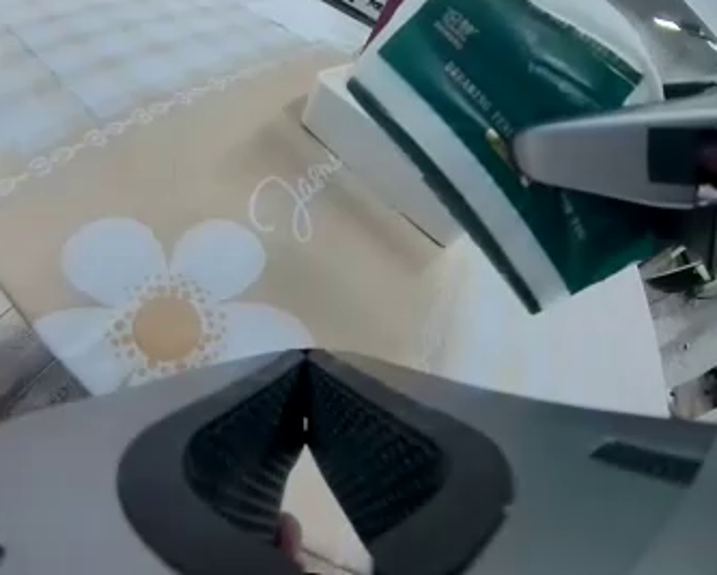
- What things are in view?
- Green packet, white box, patterned mat, grippers
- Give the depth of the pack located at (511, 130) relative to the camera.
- 13.1 cm
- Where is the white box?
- The white box is on the beige and white mat, under the green packet.
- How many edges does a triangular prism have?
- Nine edges
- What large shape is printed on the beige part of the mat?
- Flower
